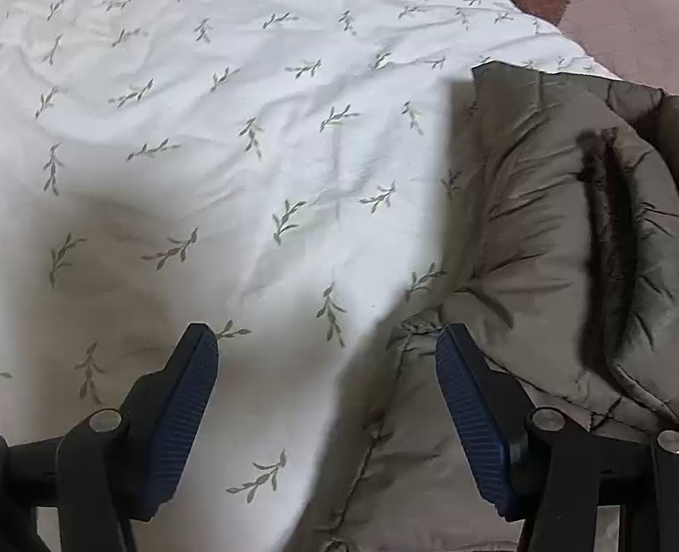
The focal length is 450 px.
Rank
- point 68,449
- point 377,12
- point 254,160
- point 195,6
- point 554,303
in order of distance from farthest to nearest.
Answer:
1. point 377,12
2. point 195,6
3. point 254,160
4. point 554,303
5. point 68,449

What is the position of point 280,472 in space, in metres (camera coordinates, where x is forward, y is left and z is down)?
(0.158, 0.022, 0.076)

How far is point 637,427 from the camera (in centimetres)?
17.1

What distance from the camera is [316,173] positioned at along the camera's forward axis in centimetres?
21.8

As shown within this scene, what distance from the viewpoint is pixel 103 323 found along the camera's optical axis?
0.16 metres

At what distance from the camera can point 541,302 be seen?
176mm

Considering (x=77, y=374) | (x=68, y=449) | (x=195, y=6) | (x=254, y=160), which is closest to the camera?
(x=68, y=449)

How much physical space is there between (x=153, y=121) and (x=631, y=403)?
0.893 feet

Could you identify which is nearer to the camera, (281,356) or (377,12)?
(281,356)

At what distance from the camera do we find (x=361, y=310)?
0.20 metres

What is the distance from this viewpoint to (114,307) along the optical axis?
6.45 inches

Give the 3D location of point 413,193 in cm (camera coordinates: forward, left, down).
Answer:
(23.0, -3.9, -4.3)

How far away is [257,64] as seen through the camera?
241mm

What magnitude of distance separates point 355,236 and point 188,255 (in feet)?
0.25

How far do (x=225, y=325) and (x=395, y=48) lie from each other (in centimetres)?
22.3

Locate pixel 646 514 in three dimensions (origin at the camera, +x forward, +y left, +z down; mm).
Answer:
(56, -53, 44)

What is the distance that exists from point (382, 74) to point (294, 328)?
0.18 metres

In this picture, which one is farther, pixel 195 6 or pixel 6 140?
pixel 195 6

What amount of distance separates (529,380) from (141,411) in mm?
149

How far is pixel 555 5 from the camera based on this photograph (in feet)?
1.24

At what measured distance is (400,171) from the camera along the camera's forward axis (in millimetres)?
234

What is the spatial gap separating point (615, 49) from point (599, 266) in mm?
377

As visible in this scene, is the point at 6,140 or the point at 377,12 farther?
the point at 377,12
